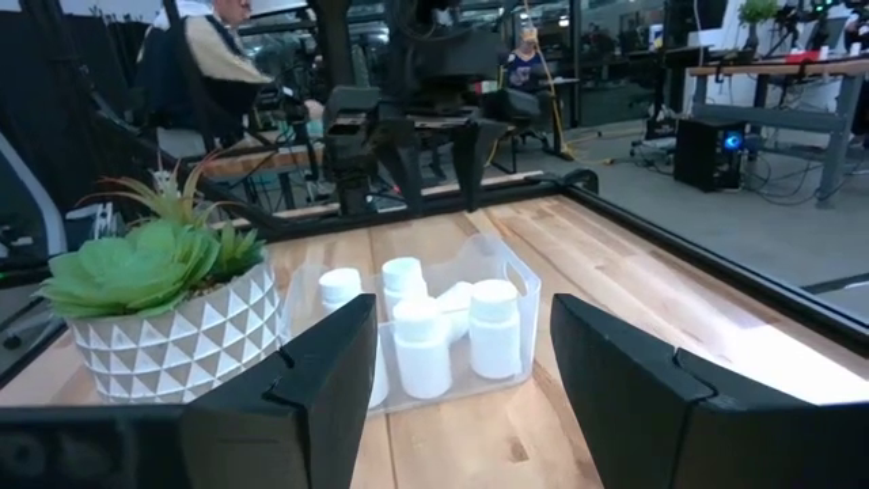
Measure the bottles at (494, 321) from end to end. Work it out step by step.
Physical size: about 7.5 cm
Opposite edges: (492, 279), (497, 378)
Apparent size = sqrt((497 - 492)^2 + (378 - 279)^2) = 99 px
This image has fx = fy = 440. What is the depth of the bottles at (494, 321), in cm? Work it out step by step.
Distance = focal length * physical size / apparent size = 440 * 7.5 / 99 = 33.3 cm
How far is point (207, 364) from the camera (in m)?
0.284
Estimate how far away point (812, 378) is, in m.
0.327
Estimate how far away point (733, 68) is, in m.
3.113
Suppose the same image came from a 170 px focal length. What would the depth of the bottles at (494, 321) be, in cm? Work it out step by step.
Distance = focal length * physical size / apparent size = 170 * 7.5 / 99 = 12.9 cm
